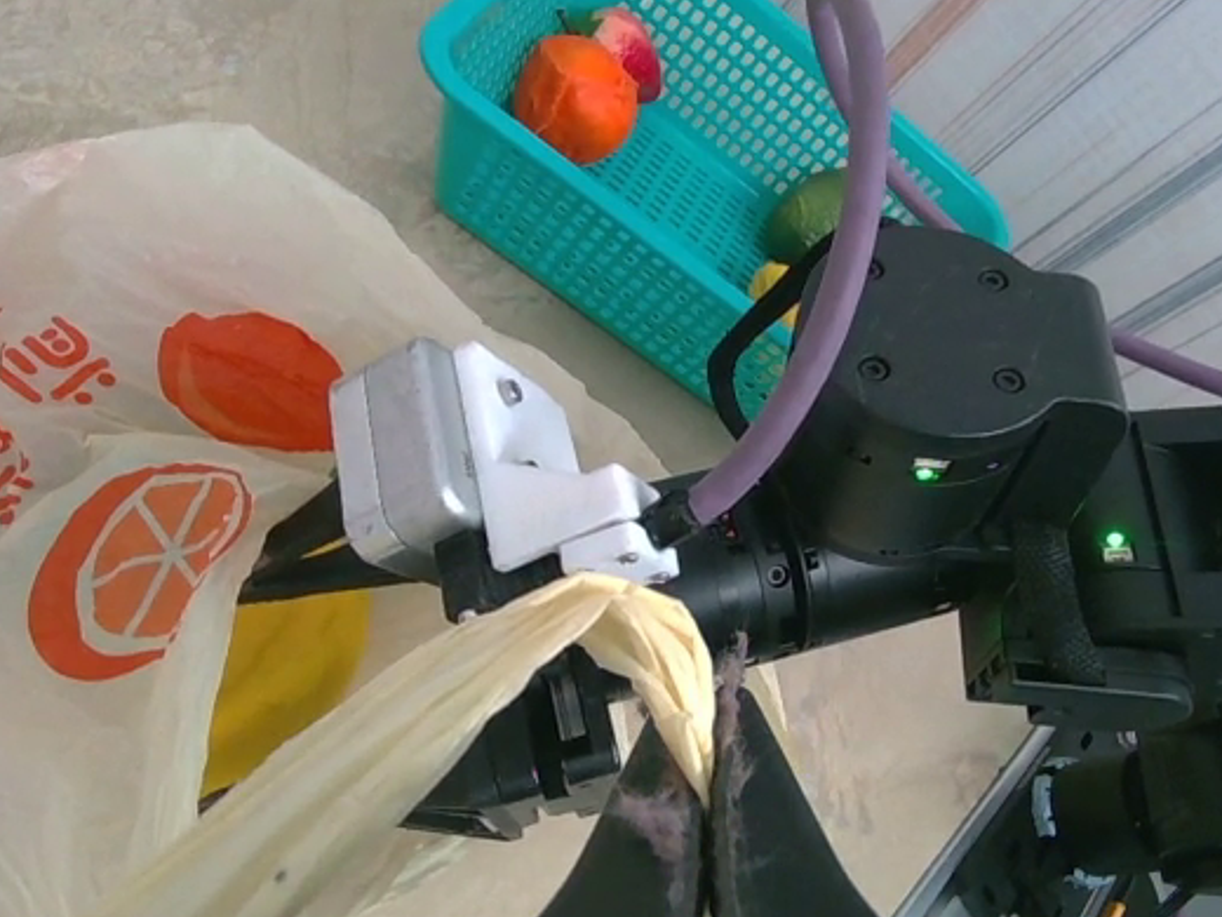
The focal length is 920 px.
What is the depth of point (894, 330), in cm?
18.7
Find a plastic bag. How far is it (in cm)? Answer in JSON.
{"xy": [163, 292], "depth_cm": 28.0}
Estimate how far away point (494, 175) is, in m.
0.448
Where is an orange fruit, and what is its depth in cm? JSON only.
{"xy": [574, 92], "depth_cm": 51.0}
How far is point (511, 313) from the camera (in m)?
0.498
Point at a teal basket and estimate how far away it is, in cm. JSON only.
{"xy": [642, 238], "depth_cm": 42.7}
